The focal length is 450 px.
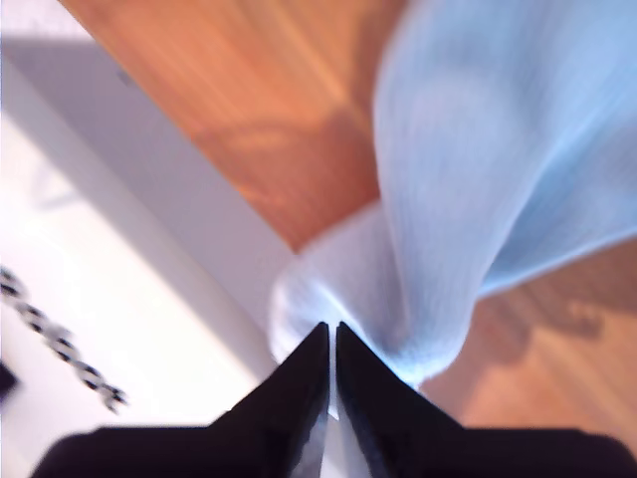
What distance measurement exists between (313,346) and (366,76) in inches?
2.79

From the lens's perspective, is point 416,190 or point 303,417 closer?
point 303,417

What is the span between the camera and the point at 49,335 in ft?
0.67

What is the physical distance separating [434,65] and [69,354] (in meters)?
0.20

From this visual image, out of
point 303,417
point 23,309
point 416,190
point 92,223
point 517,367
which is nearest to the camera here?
point 303,417

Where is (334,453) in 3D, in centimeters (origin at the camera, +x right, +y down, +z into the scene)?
(0.4, 8.7, 18.7)

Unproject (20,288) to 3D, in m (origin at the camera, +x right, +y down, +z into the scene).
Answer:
(-0.133, 0.020, 0.197)

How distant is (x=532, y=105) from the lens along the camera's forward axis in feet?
0.34

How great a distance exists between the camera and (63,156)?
0.561 feet

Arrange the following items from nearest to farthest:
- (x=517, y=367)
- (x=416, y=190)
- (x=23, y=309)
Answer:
1. (x=416, y=190)
2. (x=517, y=367)
3. (x=23, y=309)

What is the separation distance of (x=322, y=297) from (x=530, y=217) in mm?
65

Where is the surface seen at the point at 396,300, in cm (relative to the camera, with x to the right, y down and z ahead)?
(2.1, 1.7, 13.0)

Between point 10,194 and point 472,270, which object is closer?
point 472,270

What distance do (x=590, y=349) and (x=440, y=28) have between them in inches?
3.81

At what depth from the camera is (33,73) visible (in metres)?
0.17

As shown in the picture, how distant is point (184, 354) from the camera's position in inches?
7.18

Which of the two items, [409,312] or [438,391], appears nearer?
[409,312]

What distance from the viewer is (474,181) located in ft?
0.38

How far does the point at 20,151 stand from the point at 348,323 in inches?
5.42

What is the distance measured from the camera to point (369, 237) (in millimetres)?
134

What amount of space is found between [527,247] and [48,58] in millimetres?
171

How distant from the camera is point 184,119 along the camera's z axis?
0.482 ft

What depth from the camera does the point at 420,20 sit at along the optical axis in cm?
10.6
